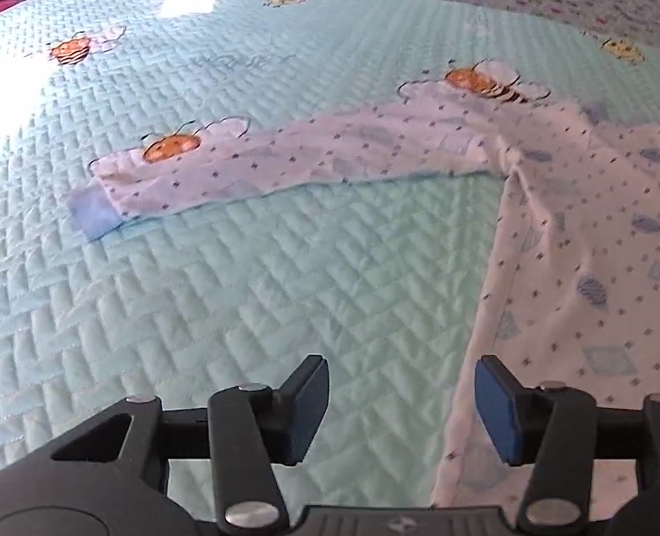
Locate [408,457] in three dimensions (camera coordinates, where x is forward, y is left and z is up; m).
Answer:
(0.220, -0.034, -0.087)

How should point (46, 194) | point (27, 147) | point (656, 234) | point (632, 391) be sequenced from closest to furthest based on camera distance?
point (632, 391), point (656, 234), point (46, 194), point (27, 147)

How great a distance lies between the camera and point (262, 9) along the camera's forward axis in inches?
29.18

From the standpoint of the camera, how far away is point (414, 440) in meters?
0.227

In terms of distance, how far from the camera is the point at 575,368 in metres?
0.250

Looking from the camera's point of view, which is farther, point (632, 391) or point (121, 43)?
point (121, 43)

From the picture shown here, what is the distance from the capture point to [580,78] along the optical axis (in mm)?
573

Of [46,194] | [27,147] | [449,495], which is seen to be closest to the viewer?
[449,495]

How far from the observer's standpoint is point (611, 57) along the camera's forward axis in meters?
0.656

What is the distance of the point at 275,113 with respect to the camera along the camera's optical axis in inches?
18.40

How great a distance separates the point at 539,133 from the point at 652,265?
0.189m

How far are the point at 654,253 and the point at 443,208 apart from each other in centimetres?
16.2

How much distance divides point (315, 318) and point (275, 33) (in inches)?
19.67

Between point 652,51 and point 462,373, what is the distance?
805mm

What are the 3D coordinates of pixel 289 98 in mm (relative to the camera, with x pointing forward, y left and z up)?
(493, 43, 169)

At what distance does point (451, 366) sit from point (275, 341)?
93mm

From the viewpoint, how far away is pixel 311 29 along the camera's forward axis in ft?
2.144

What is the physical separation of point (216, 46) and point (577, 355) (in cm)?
56.9

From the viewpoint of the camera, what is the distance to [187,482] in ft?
0.687

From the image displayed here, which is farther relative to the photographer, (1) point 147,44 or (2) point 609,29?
(2) point 609,29

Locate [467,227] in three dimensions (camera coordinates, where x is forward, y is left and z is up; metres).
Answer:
(0.341, -0.094, 0.027)

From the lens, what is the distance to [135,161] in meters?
0.416

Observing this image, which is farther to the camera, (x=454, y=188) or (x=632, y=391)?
(x=454, y=188)
